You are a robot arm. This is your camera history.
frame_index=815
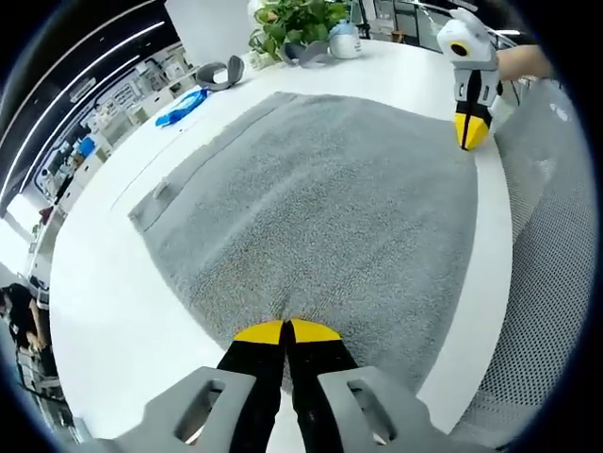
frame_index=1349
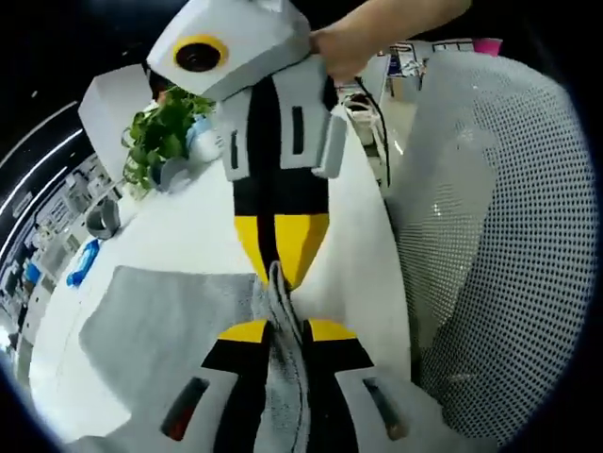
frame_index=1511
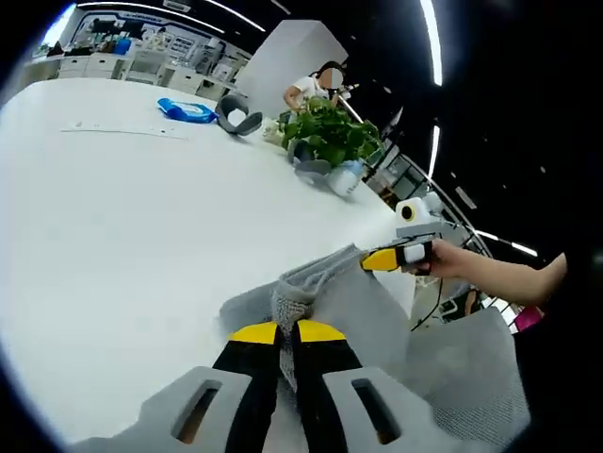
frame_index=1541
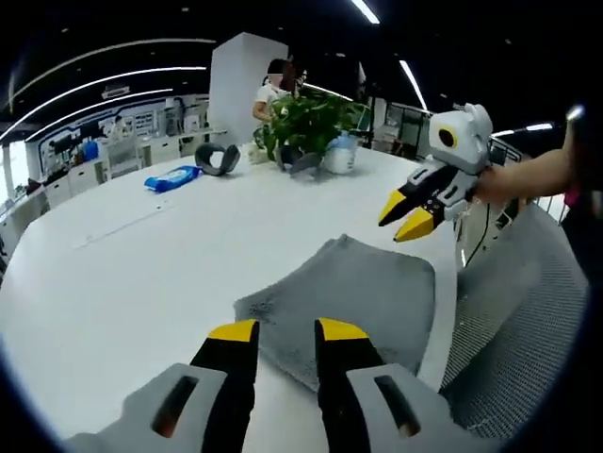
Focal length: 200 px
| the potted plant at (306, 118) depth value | 0.586 m |
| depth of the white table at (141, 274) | 0.221 m |
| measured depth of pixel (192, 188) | 0.503 m |
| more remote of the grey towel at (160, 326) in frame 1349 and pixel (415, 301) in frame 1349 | The grey towel at (160, 326) in frame 1349 |
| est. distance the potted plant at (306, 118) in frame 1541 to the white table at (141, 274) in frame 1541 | 0.621 m |
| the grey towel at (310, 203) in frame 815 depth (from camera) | 0.166 m |
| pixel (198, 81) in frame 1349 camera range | 0.082 m |
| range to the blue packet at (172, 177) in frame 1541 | 0.514 m |
